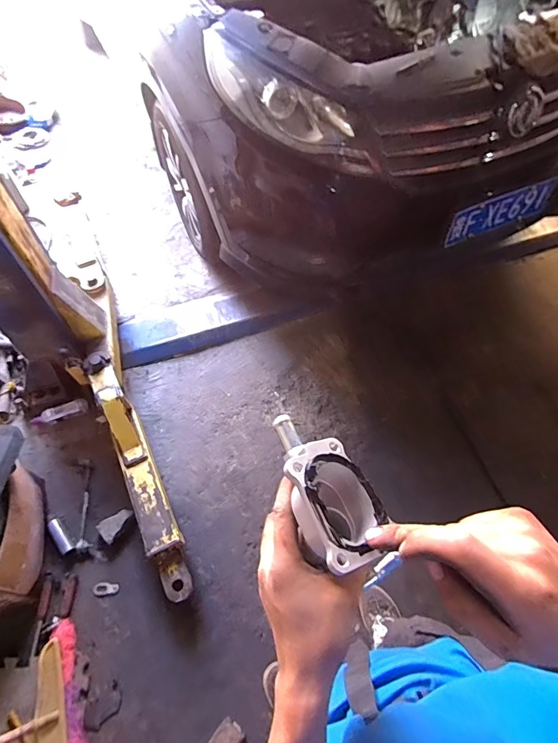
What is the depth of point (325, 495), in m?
0.321
